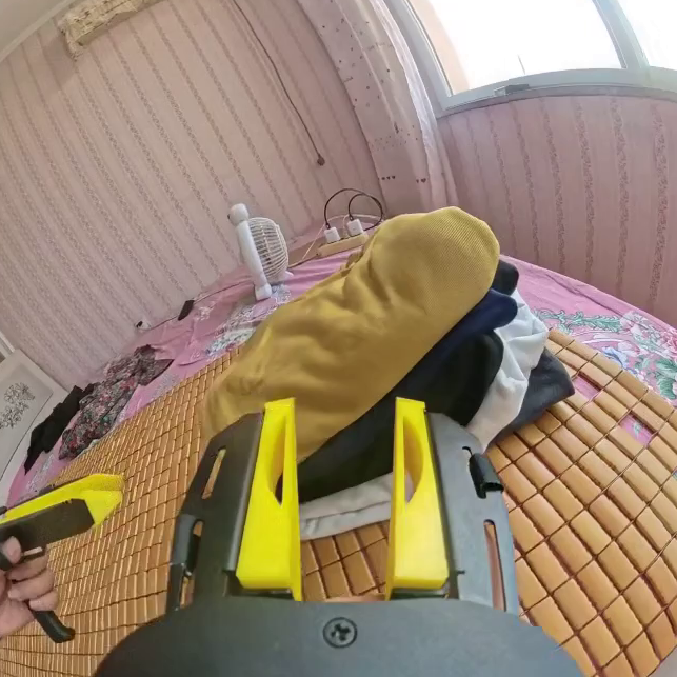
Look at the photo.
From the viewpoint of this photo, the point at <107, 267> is 58.8 inches away.
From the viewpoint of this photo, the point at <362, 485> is 9.6 inches away.
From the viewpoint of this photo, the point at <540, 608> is 4.9 inches away.
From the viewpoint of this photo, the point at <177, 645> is 1.1 inches away.
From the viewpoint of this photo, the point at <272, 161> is 62.5 inches away.
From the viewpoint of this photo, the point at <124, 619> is 8.4 inches away.
